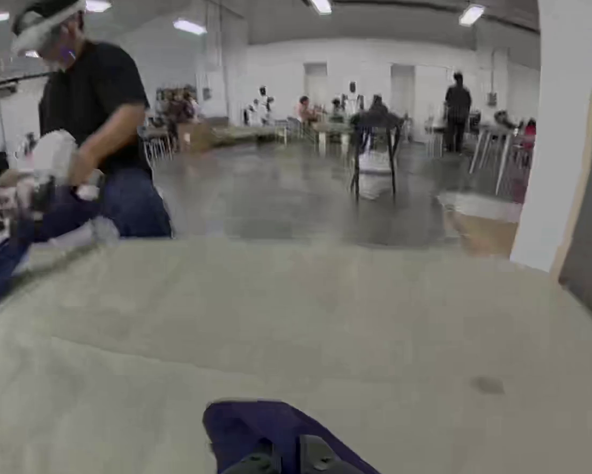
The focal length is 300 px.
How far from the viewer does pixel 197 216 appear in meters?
2.551

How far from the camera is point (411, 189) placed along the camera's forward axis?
9.937 feet

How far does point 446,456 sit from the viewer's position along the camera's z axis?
0.633ft

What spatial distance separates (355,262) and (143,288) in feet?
1.204

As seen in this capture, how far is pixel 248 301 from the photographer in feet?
1.386

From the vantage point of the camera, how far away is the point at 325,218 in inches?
87.72

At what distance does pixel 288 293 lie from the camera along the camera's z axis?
43.9 cm

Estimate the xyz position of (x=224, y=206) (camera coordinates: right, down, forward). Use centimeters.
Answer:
(-63.7, -28.6, 271.3)

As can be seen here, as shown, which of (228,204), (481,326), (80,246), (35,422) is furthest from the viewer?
(228,204)

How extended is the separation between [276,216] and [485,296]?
1974 millimetres

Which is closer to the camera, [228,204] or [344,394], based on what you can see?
[344,394]

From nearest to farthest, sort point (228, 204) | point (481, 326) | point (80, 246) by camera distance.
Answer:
point (481, 326) < point (80, 246) < point (228, 204)

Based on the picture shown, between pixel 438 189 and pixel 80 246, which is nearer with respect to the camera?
pixel 80 246

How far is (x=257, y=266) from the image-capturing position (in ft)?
1.708

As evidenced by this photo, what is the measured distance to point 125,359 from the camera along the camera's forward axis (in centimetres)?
31.3

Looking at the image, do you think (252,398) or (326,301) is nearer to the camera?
(252,398)

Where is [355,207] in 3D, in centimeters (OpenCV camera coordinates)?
(47.4, -24.5, 245.0)

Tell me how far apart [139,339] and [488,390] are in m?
0.426

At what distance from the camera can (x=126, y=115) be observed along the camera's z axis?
2.701 feet

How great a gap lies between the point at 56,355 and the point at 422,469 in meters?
0.467

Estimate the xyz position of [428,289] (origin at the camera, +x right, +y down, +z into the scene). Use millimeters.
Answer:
(206, 74, 439)

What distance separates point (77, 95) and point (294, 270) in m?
0.934

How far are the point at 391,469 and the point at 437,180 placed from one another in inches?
149.14
